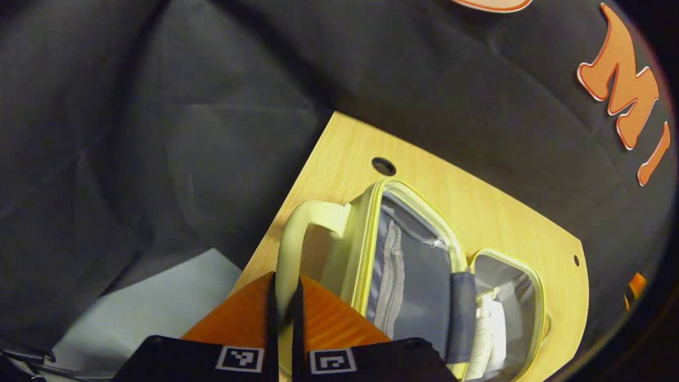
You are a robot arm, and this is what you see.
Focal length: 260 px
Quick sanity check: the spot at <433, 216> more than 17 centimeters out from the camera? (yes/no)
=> Yes.
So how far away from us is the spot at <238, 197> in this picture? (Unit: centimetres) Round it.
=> ~67 centimeters.
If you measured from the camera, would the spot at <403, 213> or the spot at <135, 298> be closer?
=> The spot at <403, 213>.
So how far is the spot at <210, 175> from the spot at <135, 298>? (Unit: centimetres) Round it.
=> ~56 centimeters.
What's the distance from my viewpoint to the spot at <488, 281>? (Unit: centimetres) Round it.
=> ~39 centimeters.
